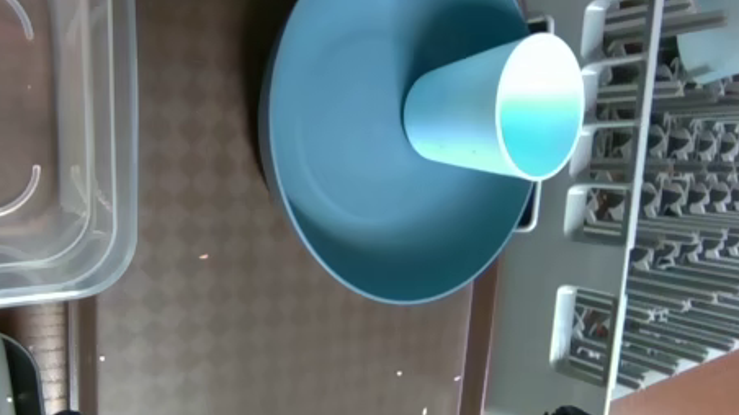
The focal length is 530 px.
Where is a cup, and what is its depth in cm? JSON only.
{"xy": [496, 107], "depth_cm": 26.5}
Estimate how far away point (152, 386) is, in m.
0.283
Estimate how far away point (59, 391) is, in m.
0.257
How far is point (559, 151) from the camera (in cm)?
30.5
